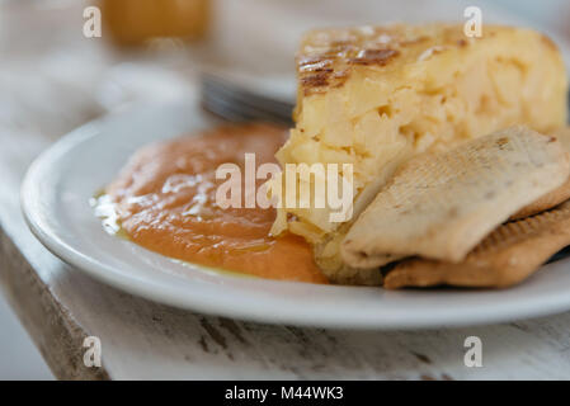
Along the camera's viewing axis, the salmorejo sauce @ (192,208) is 11.2 in out.
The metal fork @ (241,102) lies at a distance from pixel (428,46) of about 3.9 in.
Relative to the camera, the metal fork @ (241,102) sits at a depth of 15.0 in.
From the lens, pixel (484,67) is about 12.2 in away.
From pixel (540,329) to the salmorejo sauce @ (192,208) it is 3.7 in.
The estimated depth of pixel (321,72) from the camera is 11.0 in.
